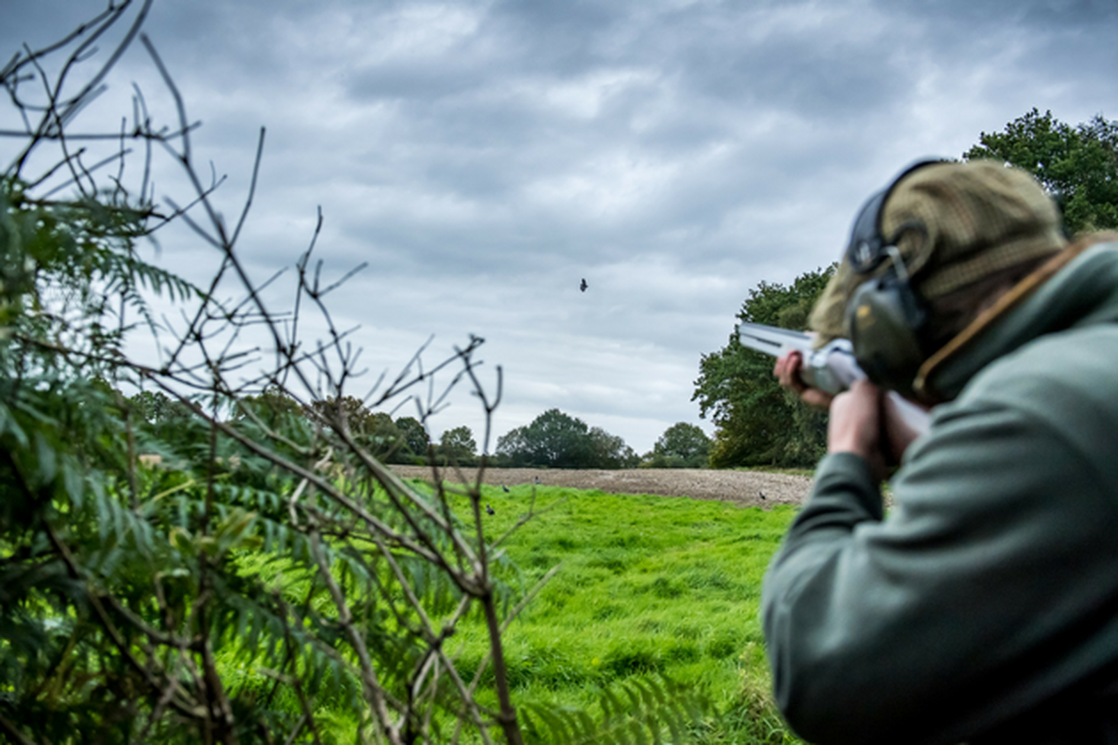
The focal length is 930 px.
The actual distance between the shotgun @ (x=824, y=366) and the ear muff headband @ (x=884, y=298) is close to 4.8 inches.
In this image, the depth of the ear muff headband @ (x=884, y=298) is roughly 37.7 inches.
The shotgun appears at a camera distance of 41.4 inches.
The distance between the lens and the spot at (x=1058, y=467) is 34.9 inches.
